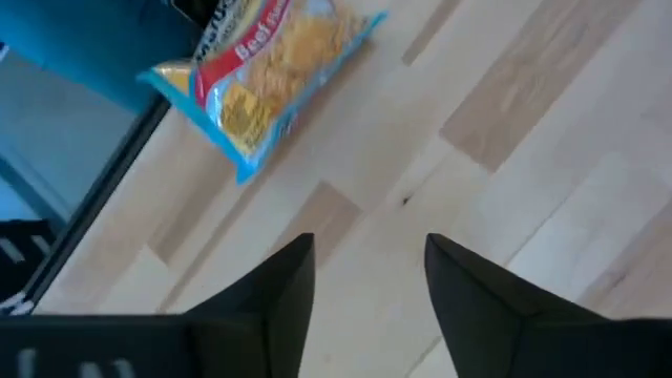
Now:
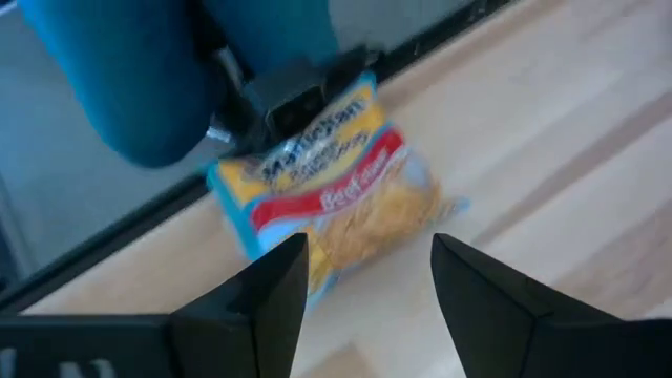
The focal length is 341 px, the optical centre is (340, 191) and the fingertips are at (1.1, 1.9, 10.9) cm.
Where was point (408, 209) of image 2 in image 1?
[320, 36]
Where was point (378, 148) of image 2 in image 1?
out of view
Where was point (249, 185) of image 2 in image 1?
[183, 70]
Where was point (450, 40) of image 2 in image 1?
out of view
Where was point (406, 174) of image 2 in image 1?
[309, 5]
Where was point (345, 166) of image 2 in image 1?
[251, 17]
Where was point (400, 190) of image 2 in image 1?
[307, 19]
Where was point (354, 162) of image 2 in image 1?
[258, 10]
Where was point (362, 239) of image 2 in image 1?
[284, 75]
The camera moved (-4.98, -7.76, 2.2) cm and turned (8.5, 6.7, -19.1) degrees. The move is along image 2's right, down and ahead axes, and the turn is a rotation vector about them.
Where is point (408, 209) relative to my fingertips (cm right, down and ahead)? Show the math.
Same point in image 1: (320, 36)
Lens distortion: small
Without the rotation = (320, 36) rotated by (-8.5, -6.7, 19.1) degrees = (324, 88)
Parallax in y = 88 − 209 = -121 px
Pixels from centre = 88 − 191 = -103 px
Depth = (focal length × move down − pixels from centre × move ahead) / parallax = (341 × (-7.76) − (-103) × 2.2) / (-121) = (-2646.16 − (-226.6)) / (-121) = -2419.56 / (-121) = 20.0 cm
Right of the camera = (x − centre x) × depth / focal length = (408 − 340) × 20.0 / 341 = 4.0 cm
Down from the camera = (y − centre y) × depth / focal length = (209 − 191) × 20.0 / 341 = 1.1 cm
From the fingertips = (right, down, depth) − fingertips = (4.0, 1.1, 20.0) − (1.1, 1.9, 10.9) = (2.9, -0.8, 9.1) cm
If I closed now, would that point be between the fingertips? no
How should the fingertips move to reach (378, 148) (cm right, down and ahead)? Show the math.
Same point in image 1: out of view, so can't triangulate
Estimated depth ≈ 20.2 cm
Right of the camera = (x − centre x) × depth / focal length = (378 − 340) × 20.2 / 341 = 2.3 cm
Down from the camera = (y − centre y) × depth / focal length = (148 − 191) × 20.2 / 341 = -2.5 cm
From the fingertips = (right, down, depth) − fingertips = (2.3, -2.5, 20.2) − (1.1, 1.9, 10.9) = (1.2, -4.4, 9.3) cm
If I closed now, would that point be between the fingertips? no
